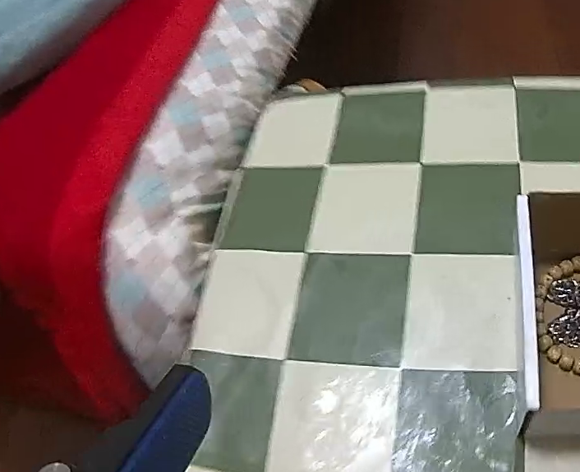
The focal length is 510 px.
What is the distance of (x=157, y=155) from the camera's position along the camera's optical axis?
439 millimetres

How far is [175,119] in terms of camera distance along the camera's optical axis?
464mm

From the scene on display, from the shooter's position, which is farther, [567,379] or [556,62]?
[556,62]

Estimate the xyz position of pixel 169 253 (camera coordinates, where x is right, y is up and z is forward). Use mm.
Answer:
(-98, -14, 400)

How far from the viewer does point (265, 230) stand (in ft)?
1.257

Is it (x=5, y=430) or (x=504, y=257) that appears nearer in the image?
(x=504, y=257)

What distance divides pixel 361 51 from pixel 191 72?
0.789 m

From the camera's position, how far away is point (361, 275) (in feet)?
1.105

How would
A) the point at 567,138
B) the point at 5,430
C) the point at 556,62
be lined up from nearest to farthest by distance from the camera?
the point at 567,138, the point at 5,430, the point at 556,62

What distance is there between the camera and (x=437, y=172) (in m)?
0.362

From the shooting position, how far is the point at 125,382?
0.442 m

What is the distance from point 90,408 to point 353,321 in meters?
0.409

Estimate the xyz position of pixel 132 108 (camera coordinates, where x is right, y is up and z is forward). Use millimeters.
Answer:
(-155, 118, 456)

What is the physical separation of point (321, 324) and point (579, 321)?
0.537 ft

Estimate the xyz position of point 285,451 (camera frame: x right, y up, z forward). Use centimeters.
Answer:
(-0.8, -13.0, 28.8)

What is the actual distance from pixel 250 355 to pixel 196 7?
0.423 meters

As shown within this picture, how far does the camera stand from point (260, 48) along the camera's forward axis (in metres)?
0.547

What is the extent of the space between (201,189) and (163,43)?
7.39 inches

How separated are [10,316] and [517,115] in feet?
1.667

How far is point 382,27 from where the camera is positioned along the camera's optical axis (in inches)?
48.08

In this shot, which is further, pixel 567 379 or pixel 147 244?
pixel 147 244

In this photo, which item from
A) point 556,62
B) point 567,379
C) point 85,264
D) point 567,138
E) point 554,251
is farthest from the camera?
point 556,62

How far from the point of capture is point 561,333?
0.861ft
